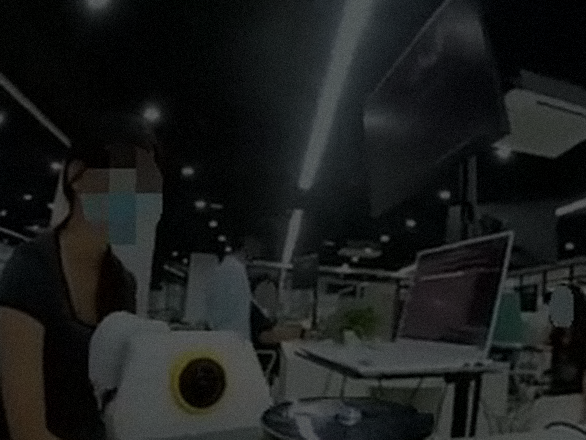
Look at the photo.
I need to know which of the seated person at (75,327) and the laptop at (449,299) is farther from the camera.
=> laptop
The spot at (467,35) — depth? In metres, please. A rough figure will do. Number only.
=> 0.7
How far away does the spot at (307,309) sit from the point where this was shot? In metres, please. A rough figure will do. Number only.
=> 4.8
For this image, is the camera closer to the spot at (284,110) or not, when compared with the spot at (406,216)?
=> yep
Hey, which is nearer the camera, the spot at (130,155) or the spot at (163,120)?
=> spot at (130,155)
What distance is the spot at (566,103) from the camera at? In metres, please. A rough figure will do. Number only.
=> 2.6
